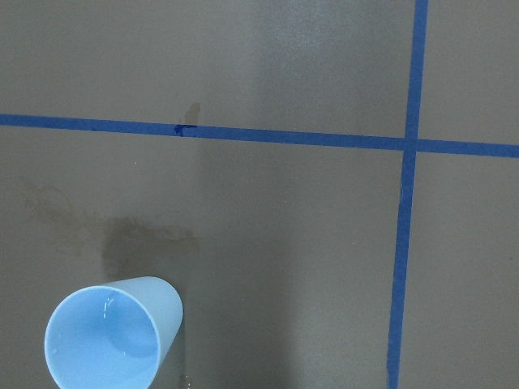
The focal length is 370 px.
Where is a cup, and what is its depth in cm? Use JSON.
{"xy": [110, 332], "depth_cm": 30.0}
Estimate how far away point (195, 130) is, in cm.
31.2
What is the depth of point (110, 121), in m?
0.32
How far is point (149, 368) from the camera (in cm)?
27.1
